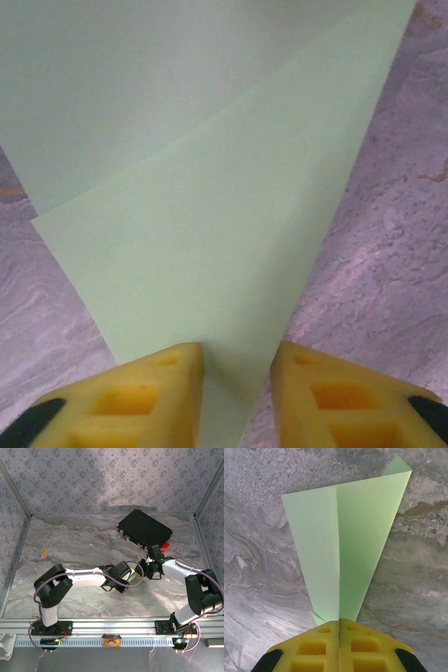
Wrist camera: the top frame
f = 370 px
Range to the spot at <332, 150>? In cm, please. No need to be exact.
10 centimeters from the camera.
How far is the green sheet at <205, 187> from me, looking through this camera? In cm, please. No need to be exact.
10 centimeters, roughly.
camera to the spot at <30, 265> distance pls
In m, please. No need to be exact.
Maybe 0.10 meters.
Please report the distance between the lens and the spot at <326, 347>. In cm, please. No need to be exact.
11 centimeters, roughly.
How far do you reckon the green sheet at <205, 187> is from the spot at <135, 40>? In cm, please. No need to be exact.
They're about 4 centimeters apart.
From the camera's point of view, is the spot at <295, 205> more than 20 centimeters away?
No
